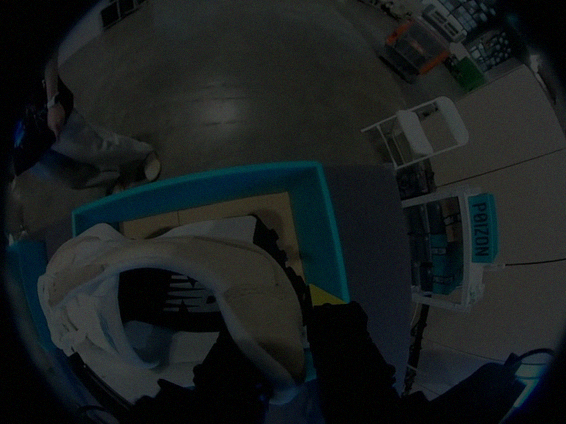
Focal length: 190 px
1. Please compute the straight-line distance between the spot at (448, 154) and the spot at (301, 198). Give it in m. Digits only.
2.021
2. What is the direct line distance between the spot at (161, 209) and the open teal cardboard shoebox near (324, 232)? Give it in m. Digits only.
0.261
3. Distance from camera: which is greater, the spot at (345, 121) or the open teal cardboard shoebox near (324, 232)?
spot at (345, 121)
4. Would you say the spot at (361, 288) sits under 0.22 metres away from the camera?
Nope.
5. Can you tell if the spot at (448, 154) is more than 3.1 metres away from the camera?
Nope.
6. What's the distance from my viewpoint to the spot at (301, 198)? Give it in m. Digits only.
0.295
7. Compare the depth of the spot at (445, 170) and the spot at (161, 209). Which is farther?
spot at (445, 170)
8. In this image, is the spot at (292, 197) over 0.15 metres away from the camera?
Yep.
